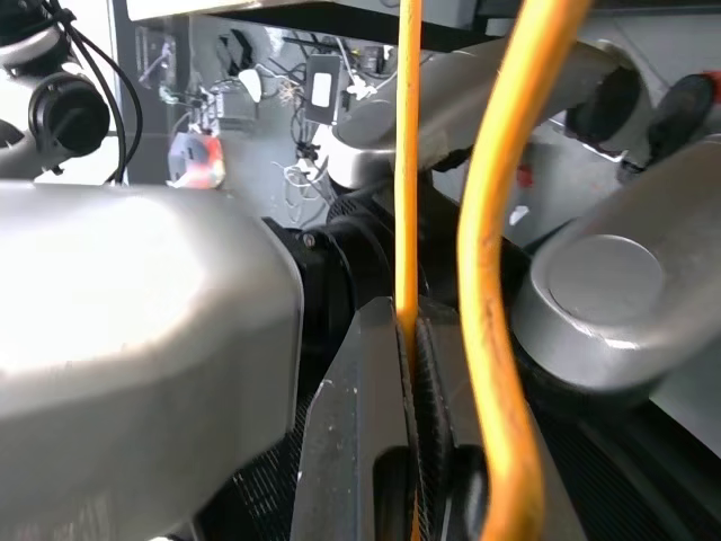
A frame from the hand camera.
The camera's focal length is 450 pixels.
How far is point (655, 230) from me, looking through this camera? Report lengths in millimetres. A rough figure will do. Digits only.
Answer:
230
Let me know the depth of point (79, 80). Report lengths in millimetres. A rough figure will do. Digits only.
Answer:
354
Point (372, 426) or point (599, 287): which one is nearer the camera?
Answer:
point (372, 426)
